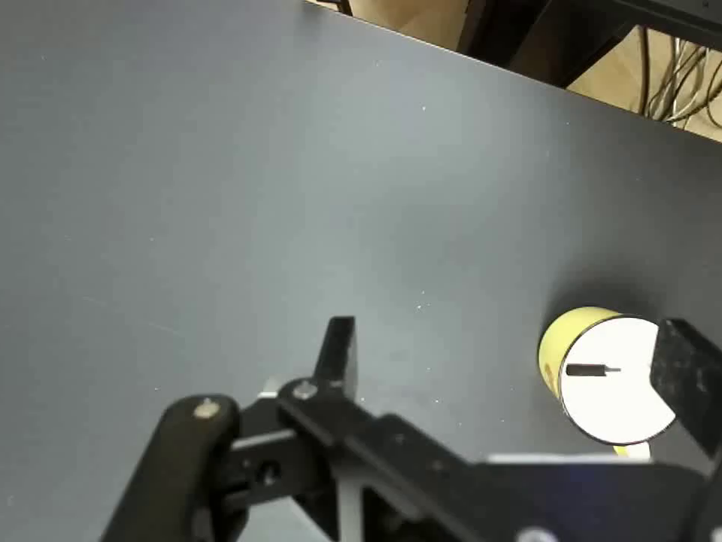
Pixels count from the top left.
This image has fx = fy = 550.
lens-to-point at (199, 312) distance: 50.8 cm
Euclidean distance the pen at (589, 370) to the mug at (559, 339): 3.7 cm
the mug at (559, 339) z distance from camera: 43.4 cm
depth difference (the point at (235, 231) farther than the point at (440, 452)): 40.9 cm
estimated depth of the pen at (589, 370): 43.8 cm
